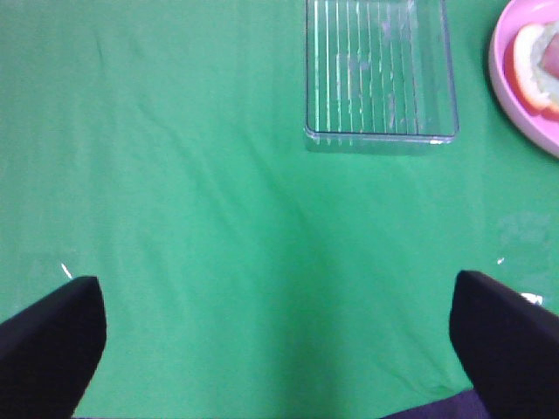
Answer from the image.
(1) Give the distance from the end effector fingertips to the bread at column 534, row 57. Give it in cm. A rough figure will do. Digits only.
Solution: 43
